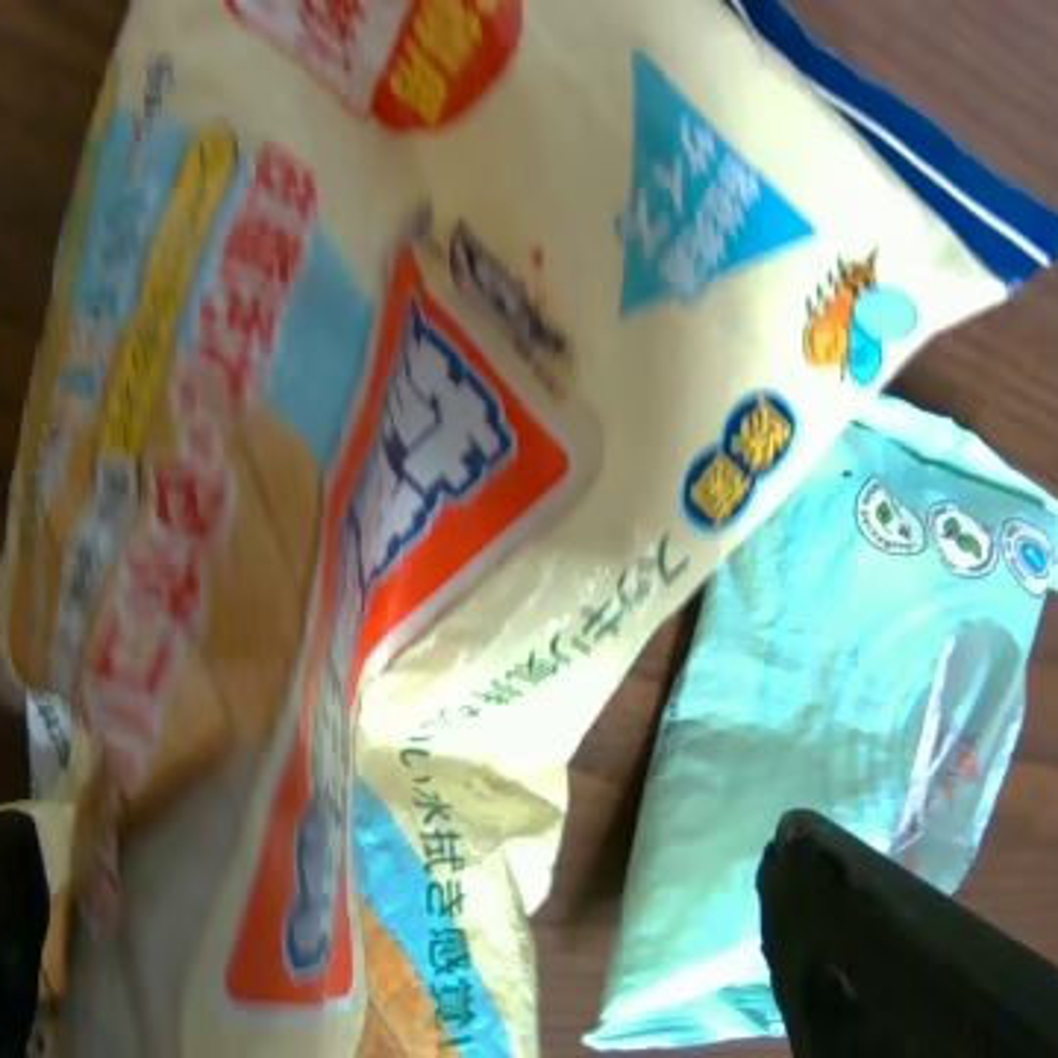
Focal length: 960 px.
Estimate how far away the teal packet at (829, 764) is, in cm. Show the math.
Real size ≈ 6.1 cm
Edges: (679, 683), (977, 844)
Size in pixels = √((977 − 679)² + (844 − 683)²) = 339 px
Distance from the camera = focal length × real size / size in pixels = 960 × 6.1 / 339 = 17.3 cm
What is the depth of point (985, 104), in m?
0.210
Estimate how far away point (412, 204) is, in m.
0.109
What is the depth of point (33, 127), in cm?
12.6
